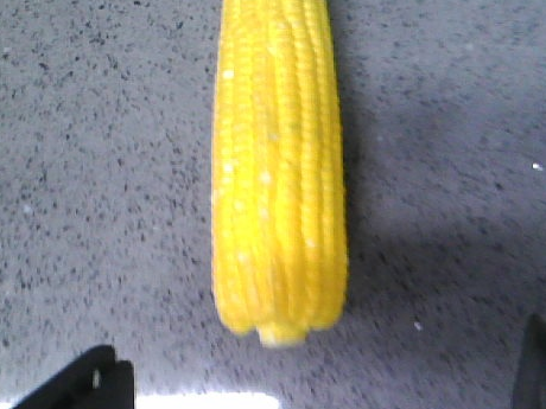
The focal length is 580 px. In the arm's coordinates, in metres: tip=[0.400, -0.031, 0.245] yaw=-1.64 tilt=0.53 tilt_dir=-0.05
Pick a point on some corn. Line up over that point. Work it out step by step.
Corn: pixel (278, 154)
Where the gripper would land: (328, 353)
Gap right in the picture: about -0.016 m
Gap up in the picture: about 0.071 m
Picture right, in the arm's axes = (cos(yaw), sin(yaw)) = (cos(-1.64), sin(-1.64)) = (-0.069, -0.998)
Picture up, in the arm's axes = (-sin(yaw), cos(yaw)) = (0.998, -0.069)
Move = gap right * picture right + gap up * picture up = -0.016 * (-0.069, -0.998) + 0.071 * (0.998, -0.069) = (0.072, 0.011) m
Target = tip + move = (0.400, -0.031) + (0.072, 0.011) = (0.472, -0.020) m
Length of the move = sqrt(0.072^2 + 0.011^2) = 0.073 m
Already lined up (within 0.02 m)? 0.073 >= 0.02, so no
